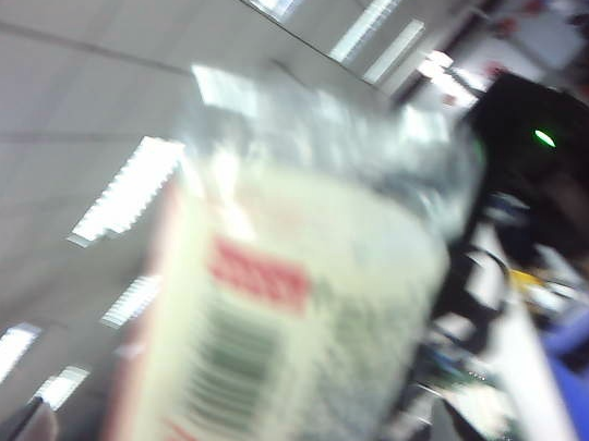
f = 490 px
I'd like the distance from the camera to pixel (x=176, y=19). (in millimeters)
2585
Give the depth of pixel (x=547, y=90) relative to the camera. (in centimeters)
47.1
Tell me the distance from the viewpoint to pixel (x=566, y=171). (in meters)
0.480
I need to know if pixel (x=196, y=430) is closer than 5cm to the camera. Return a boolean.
false
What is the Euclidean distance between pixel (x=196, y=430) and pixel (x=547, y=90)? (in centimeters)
47.7
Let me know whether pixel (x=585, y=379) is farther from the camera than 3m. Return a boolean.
false
